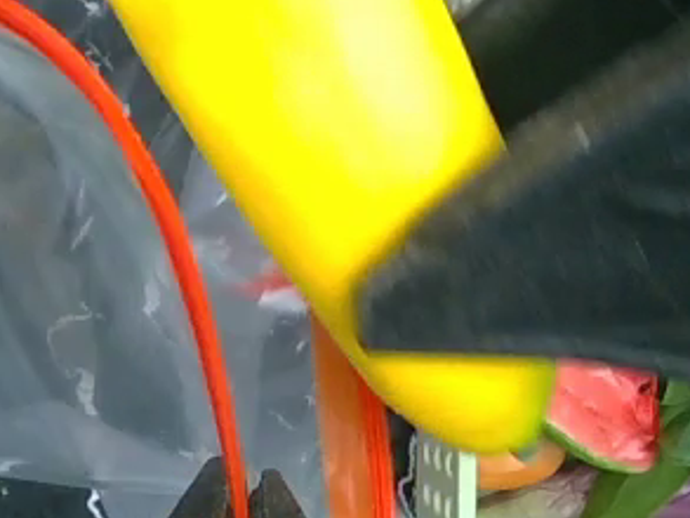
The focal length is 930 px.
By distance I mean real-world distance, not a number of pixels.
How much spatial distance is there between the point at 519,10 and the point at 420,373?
52 millimetres

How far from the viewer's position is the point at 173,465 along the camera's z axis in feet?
1.086

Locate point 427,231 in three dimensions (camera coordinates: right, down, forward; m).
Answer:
(0.010, -0.003, 0.114)

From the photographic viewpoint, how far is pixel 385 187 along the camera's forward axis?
0.114 m

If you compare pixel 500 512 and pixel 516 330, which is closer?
pixel 516 330

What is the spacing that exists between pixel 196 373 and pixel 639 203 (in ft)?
0.812

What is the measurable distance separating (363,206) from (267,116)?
0.016 metres

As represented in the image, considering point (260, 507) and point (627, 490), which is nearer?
point (260, 507)

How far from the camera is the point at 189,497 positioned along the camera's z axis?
4.71 inches

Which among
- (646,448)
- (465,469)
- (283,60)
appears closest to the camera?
(283,60)

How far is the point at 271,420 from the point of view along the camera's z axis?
337mm

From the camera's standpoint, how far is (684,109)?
0.100 meters

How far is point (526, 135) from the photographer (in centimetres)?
11.2

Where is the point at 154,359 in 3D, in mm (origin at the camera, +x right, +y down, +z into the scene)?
(-70, 37, 333)

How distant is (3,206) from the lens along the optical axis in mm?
328

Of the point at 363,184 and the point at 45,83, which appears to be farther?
the point at 45,83

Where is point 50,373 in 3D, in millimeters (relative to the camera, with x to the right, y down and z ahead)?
(-107, 41, 326)

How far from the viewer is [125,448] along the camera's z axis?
329mm

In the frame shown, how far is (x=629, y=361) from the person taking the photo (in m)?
0.120

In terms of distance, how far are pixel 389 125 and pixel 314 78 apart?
0.034 feet

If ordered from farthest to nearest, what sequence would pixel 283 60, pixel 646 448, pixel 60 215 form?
pixel 60 215 → pixel 646 448 → pixel 283 60

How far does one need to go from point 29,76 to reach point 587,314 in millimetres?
268

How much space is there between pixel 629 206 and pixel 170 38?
0.056 metres
